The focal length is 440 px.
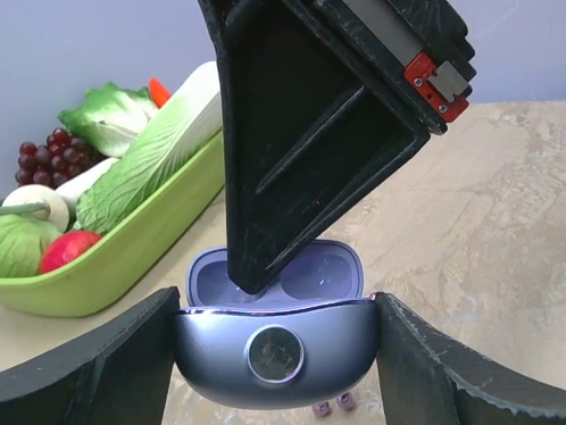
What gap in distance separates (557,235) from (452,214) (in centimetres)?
9.8

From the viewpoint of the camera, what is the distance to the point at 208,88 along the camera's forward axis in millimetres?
588

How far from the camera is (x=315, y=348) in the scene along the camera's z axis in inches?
4.88

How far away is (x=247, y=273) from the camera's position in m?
0.155

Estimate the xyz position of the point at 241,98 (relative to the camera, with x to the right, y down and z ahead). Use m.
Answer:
(-0.012, -0.034, 0.135)

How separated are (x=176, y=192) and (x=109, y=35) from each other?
14.79 inches

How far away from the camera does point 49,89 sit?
68.6cm

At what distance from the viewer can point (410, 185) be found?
0.514 m

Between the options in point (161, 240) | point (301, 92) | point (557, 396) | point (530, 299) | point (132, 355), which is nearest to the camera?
point (557, 396)

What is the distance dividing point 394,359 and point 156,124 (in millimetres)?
503

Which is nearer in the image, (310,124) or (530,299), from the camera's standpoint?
(310,124)

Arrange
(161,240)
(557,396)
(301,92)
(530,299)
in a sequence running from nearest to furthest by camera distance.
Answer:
1. (557,396)
2. (301,92)
3. (530,299)
4. (161,240)

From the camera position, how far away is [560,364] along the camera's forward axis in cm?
28.2

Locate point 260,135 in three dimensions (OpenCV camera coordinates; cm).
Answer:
(-0.7, -2.4, 14.0)

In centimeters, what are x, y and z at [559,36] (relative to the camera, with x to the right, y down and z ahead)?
(36.2, -23.0, 57.2)

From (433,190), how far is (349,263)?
36.7 cm

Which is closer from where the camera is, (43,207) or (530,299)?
(530,299)

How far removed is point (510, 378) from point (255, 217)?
91mm

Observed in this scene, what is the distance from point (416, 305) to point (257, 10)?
11.73 inches

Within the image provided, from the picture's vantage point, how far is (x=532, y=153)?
0.492 meters

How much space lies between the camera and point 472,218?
1.417ft

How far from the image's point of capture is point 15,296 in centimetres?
46.1

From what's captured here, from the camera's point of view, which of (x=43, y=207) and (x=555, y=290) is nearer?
(x=555, y=290)
